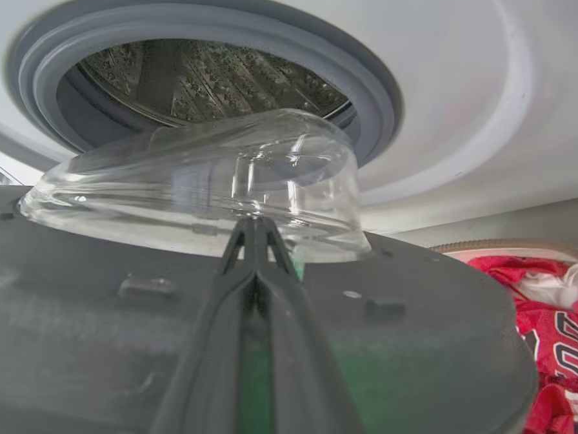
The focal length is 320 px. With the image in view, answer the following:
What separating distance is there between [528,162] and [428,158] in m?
0.082

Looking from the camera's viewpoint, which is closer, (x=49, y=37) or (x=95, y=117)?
(x=49, y=37)

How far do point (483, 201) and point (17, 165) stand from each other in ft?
1.850

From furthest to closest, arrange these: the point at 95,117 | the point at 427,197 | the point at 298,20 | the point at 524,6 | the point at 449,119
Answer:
the point at 427,197 > the point at 95,117 > the point at 449,119 > the point at 298,20 > the point at 524,6

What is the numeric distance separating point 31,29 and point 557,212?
0.588 m

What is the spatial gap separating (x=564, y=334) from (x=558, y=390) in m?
0.061

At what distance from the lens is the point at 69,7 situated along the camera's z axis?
0.152 meters

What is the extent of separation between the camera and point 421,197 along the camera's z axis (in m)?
0.413

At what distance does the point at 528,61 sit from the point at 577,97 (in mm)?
56

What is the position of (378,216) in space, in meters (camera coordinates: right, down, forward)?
(0.137, -0.002, 0.513)

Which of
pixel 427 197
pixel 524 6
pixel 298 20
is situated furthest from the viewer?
pixel 427 197

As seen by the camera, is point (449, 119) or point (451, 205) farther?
point (451, 205)

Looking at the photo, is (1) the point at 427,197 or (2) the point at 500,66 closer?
(2) the point at 500,66

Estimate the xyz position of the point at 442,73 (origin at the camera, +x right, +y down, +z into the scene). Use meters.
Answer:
(0.097, -0.091, 0.210)

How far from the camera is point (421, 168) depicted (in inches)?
14.21

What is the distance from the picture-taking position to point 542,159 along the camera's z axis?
298 mm

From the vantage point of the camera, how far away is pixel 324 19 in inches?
6.68

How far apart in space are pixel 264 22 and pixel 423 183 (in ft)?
0.906

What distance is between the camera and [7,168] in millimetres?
337

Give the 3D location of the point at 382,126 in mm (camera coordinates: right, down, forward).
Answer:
(78, -77, 280)

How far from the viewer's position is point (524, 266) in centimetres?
44.6

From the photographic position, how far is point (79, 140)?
30.1 centimetres

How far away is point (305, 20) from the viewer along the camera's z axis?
0.557 feet
